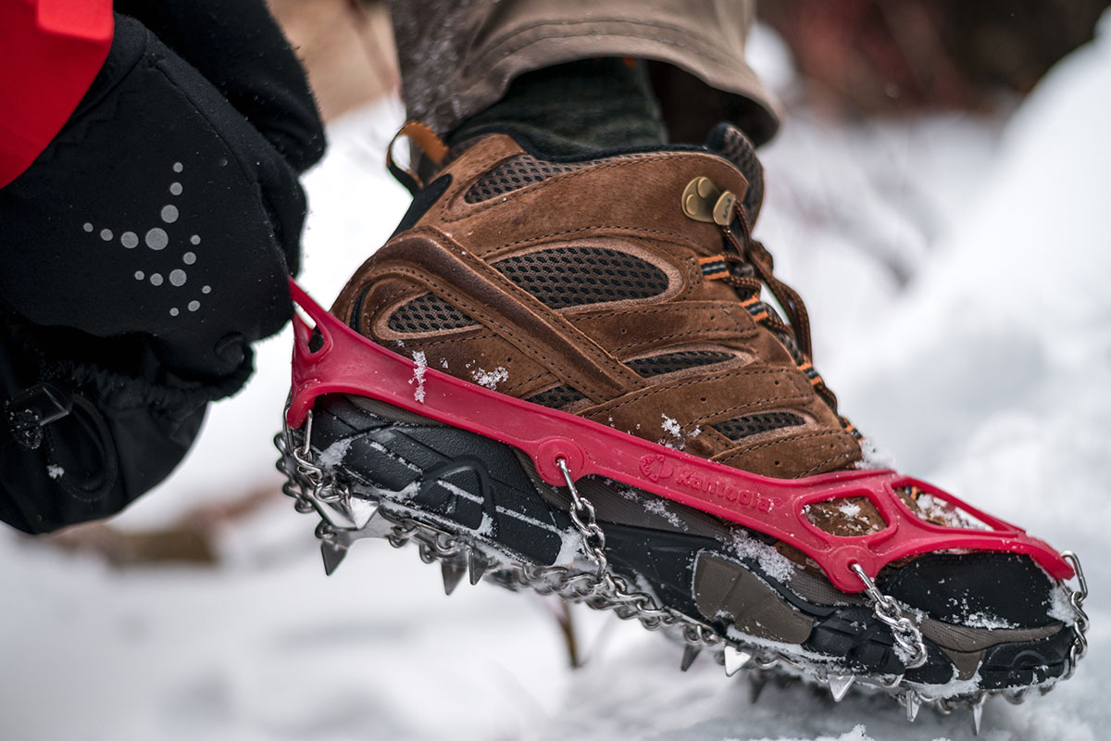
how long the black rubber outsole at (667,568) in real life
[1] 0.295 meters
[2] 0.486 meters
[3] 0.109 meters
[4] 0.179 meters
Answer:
1
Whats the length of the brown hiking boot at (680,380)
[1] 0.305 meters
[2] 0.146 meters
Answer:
1
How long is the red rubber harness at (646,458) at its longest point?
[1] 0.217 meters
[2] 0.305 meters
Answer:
2
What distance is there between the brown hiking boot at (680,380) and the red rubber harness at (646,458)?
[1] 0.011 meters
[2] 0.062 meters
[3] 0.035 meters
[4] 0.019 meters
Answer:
3
